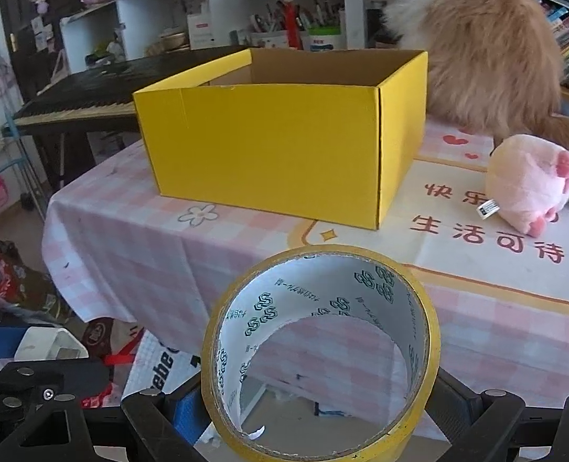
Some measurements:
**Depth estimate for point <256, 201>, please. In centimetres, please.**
Depth: 34.9 cm.

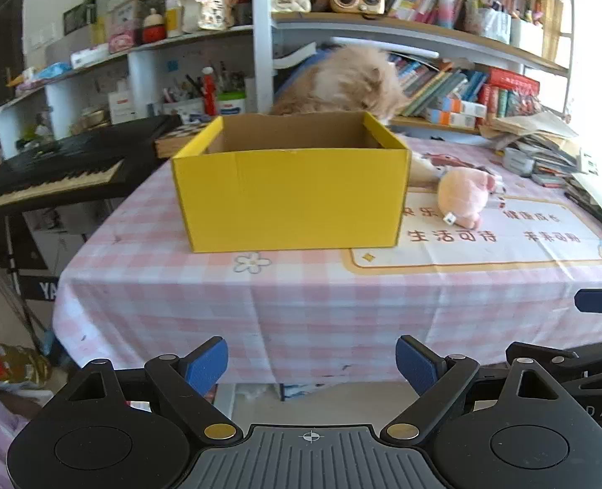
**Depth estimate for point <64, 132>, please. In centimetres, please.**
Depth: 86.6 cm.

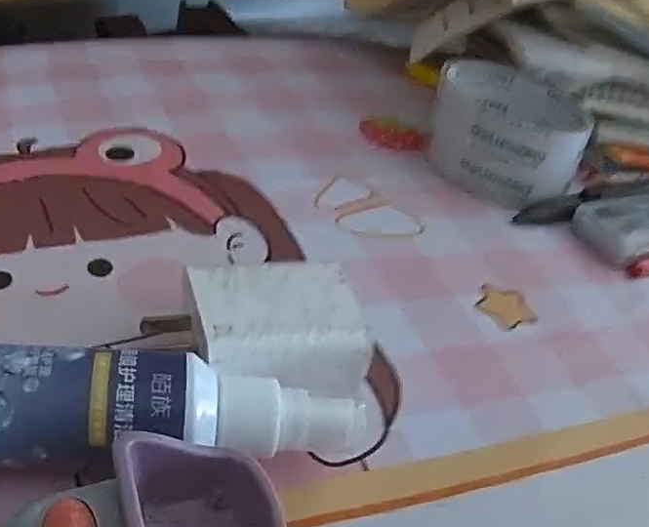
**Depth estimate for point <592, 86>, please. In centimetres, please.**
Depth: 38.1 cm.

